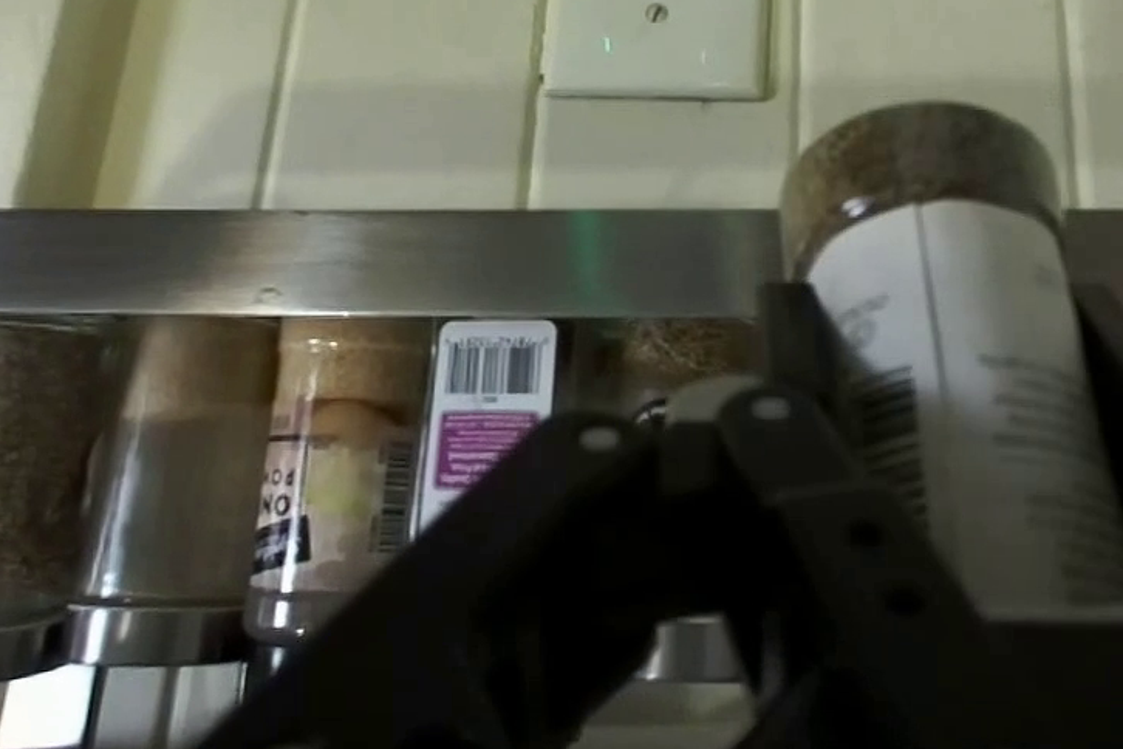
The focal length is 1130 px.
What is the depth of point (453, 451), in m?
0.27
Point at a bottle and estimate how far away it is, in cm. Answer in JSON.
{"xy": [1009, 451], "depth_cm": 13.4}
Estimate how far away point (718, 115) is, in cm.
35.2
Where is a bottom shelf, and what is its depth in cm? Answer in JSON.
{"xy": [313, 265], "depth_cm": 25.1}
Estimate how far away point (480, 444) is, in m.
0.27
